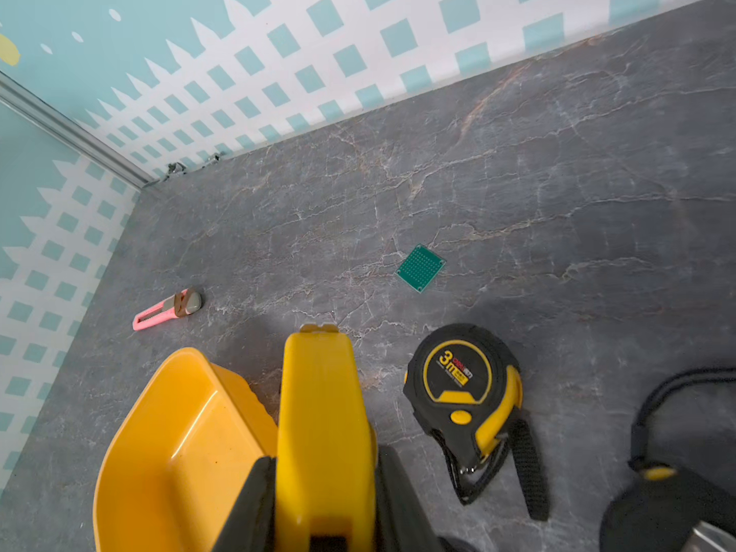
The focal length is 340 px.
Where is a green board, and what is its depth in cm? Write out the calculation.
Location: (422, 264)
Edge pixels: (408, 283), (432, 252)
Apparent span = sqrt((432 - 408)^2 + (283 - 252)^2) = 39 px
Real span: about 3.0 cm
Distance from the camera = focal length * real span / apparent span = 340 * 3.0 / 39 = 26.2 cm
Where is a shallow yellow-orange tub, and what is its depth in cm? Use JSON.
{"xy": [198, 430], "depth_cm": 35.7}
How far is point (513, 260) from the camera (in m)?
0.238
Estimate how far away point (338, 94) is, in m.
0.434
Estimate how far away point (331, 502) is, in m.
0.069
